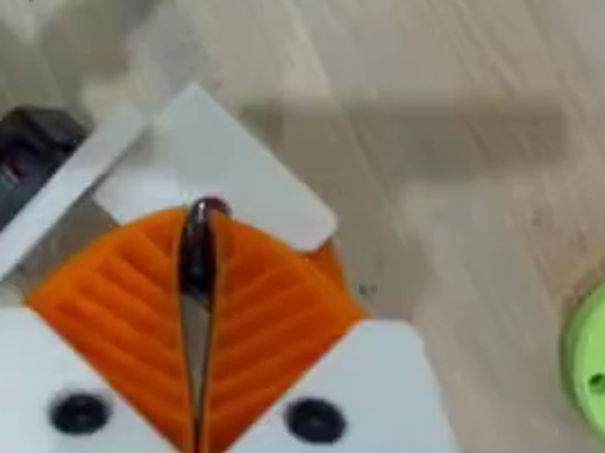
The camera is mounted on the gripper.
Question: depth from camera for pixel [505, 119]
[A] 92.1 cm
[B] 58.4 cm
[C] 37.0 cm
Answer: [C]

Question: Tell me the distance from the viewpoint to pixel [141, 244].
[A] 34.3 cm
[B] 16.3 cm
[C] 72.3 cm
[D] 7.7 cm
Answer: [B]

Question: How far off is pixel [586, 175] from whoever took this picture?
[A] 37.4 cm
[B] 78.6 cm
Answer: [A]

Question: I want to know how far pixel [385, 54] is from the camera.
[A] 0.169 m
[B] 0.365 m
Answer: [B]

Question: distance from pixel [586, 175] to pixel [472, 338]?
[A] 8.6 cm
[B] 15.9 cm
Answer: [A]

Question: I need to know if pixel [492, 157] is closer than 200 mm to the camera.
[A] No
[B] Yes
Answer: [A]

